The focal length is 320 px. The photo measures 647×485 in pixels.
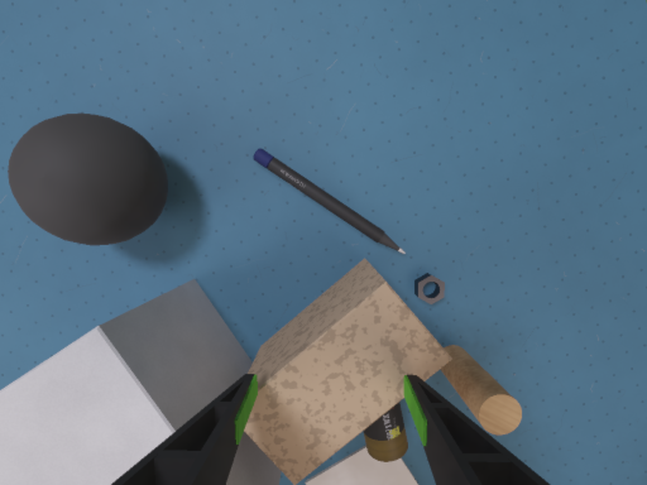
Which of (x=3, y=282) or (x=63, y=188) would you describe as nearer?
(x=63, y=188)

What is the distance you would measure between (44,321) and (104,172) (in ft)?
0.447

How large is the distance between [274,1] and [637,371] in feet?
1.076

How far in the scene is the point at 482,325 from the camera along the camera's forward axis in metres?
0.207

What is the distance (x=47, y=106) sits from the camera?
7.74 inches

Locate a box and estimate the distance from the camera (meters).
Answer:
(336, 370), 0.134 meters

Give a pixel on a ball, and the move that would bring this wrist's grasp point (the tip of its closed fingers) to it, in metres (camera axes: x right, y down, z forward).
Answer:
[87,178], offset (-0.105, -0.087, 0.005)

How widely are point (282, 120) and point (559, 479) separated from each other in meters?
0.300

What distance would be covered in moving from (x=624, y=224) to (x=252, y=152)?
23.8 cm

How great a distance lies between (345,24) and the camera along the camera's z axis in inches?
7.53

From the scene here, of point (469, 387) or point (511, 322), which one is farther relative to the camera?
point (511, 322)

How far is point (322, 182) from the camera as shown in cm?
20.0

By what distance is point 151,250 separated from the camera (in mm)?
204

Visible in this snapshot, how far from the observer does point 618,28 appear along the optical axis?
190mm

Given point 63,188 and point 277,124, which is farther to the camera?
point 277,124

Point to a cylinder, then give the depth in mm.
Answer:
(482, 393), 156 mm

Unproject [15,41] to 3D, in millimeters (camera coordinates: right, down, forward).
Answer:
(-186, -122, 193)

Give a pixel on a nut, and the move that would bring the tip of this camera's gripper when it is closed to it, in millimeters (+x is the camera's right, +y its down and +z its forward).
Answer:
(437, 288), offset (69, -30, 67)

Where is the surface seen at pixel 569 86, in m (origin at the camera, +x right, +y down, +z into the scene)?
(0.149, -0.095, 0.194)

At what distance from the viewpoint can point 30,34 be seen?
0.193 m

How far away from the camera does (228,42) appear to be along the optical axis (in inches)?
7.58

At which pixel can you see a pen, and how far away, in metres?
(324,198), 0.192 metres
